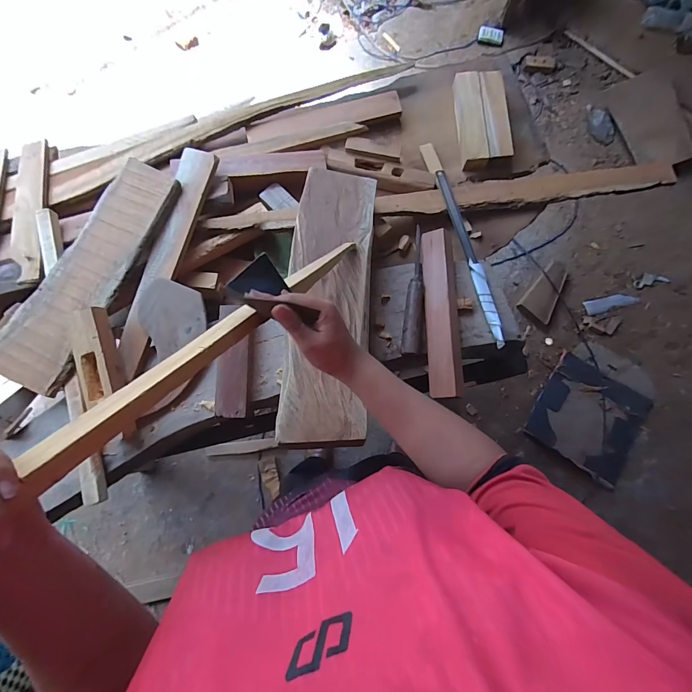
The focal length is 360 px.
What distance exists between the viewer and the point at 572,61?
1.630 m

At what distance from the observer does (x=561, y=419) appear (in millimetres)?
1319

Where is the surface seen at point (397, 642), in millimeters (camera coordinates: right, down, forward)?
(26, 149, 180)

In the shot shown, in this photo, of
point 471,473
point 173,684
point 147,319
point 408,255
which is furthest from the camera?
point 408,255

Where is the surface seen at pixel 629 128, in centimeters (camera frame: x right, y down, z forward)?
(119.2, -91.4, 150.4)

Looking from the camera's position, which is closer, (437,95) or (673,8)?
(437,95)

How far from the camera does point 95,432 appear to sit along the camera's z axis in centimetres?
23.9

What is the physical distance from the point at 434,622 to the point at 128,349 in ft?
1.907

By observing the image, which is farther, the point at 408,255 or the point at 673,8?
the point at 673,8

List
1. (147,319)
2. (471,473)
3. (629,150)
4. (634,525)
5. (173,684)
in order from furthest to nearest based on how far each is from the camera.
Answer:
(629,150)
(634,525)
(147,319)
(471,473)
(173,684)

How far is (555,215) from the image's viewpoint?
1.472 m

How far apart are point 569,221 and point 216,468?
1.692 metres

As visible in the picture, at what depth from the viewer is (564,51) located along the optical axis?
1.634 m

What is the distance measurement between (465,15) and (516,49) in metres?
0.276

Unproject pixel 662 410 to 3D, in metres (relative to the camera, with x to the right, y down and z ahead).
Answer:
(1.162, 0.237, 1.312)

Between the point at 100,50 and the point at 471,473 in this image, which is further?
the point at 100,50

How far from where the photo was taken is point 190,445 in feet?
2.102

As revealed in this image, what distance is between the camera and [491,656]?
0.537 feet

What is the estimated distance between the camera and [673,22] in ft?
5.122

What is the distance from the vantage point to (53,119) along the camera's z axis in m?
1.752

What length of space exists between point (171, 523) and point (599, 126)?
2.331m

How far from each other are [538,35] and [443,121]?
1.451m

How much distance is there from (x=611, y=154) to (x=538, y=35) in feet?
2.166
